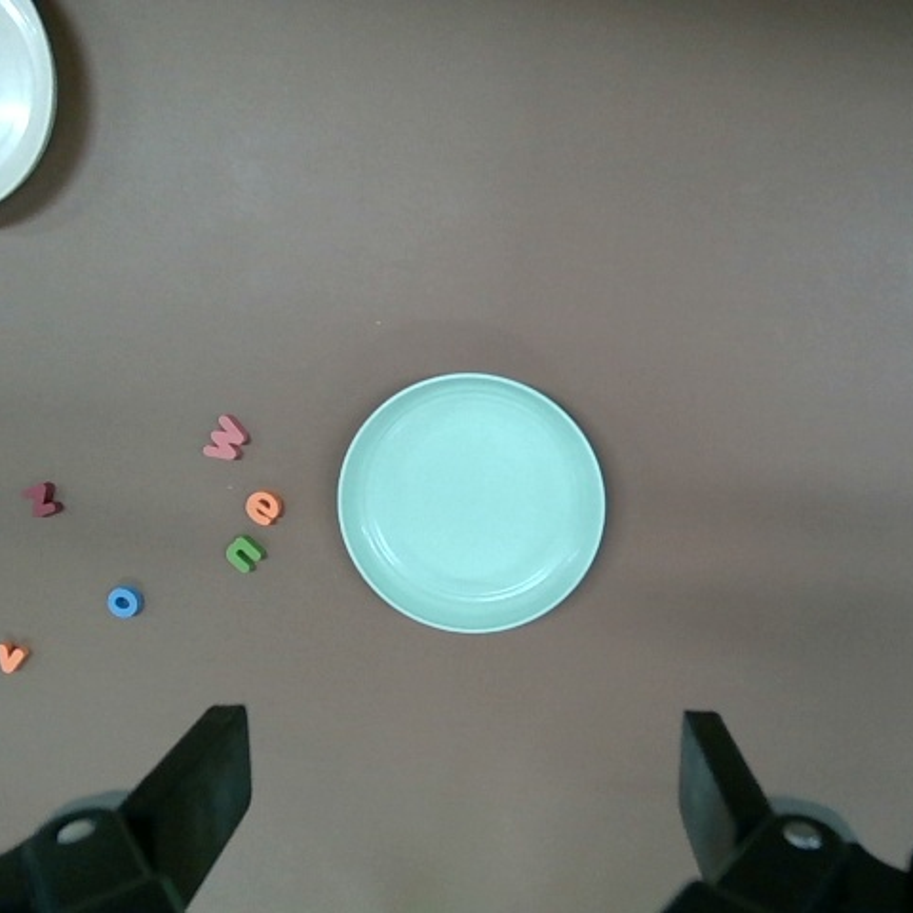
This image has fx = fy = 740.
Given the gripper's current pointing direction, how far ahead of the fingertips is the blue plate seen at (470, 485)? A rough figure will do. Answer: Around 0.40 m forward.
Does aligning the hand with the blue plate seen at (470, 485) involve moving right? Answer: Nope
